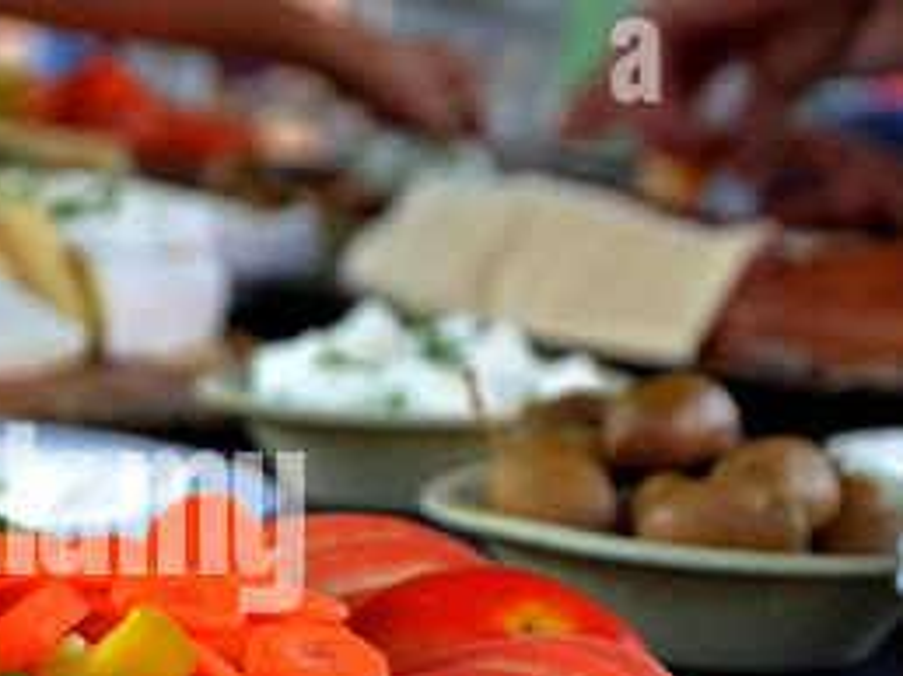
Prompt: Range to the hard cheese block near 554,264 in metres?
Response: 1.24 m

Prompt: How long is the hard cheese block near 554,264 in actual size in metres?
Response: 0.15 m

